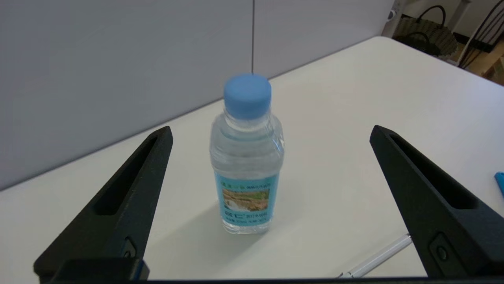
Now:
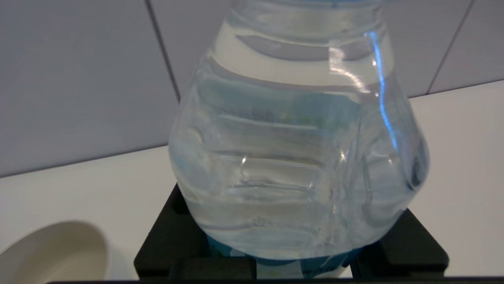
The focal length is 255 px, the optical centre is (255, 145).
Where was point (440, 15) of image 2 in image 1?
[234, 13]
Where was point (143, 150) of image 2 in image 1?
out of view
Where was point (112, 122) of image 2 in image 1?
out of view
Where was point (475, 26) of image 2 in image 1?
[270, 19]
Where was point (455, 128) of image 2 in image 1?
[279, 114]
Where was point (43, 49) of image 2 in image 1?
out of view
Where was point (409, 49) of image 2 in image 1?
[219, 46]
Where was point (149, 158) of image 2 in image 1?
out of view
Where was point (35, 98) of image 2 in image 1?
out of view
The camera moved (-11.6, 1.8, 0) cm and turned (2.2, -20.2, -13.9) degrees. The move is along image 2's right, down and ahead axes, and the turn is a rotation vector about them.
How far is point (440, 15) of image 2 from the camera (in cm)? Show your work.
In image 1: (234, 13)
Lens distortion: small
With the camera's turn undone = (234, 13) rotated by (-2.2, 20.2, 13.9) degrees = (357, 28)
Parallax in x = 357 − 440 = -83 px
Pixels from centre = 357 − 255 = 102 px
Depth = (focal length × move right − pixels from centre × move ahead) / parallax = (255 × (-11.6) − 102 × 0) / (-83) = (-2958 − 0) / (-83) = -2958 / (-83) = 35.6 cm
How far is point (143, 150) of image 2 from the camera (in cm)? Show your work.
In image 1: out of view, so can't triangulate
Estimated depth ≈ 40.2 cm
